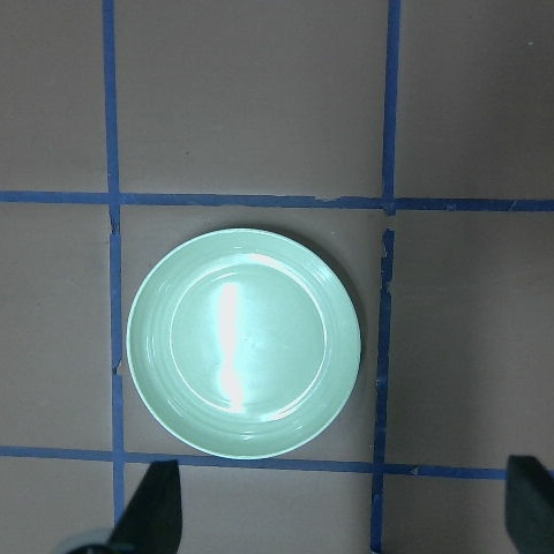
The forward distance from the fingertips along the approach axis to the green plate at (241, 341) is 32.0 centimetres.
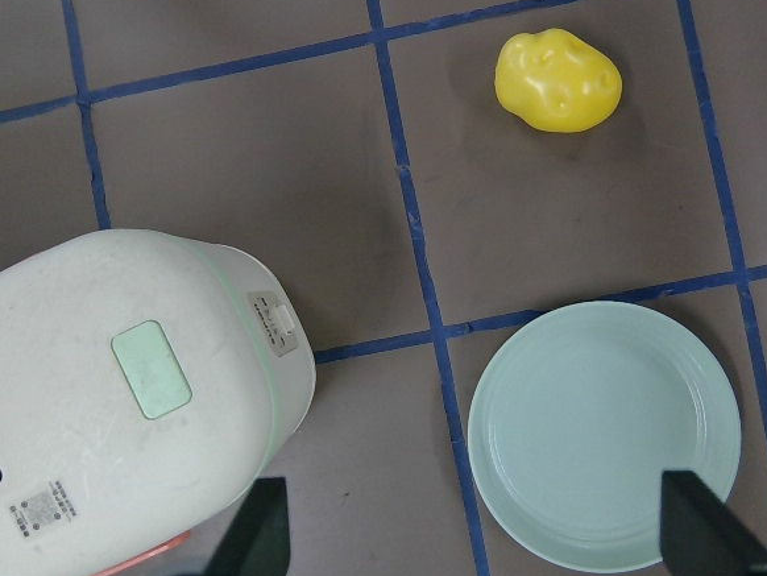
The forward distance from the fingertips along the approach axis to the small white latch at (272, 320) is 22.5 centimetres.
